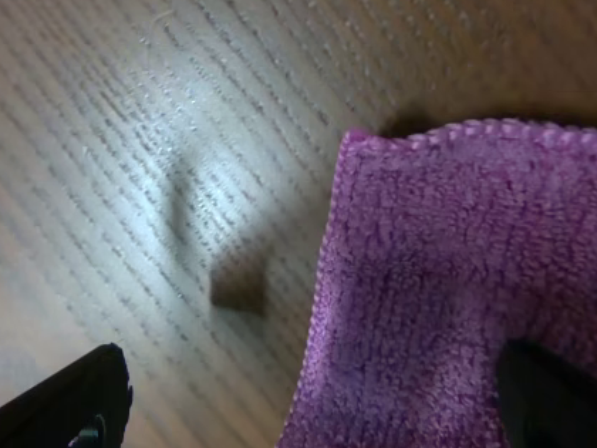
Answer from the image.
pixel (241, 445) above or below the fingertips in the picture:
Below.
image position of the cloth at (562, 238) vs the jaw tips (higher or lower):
Higher.
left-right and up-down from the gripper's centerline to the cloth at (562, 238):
47 millimetres to the right / 32 millimetres up.
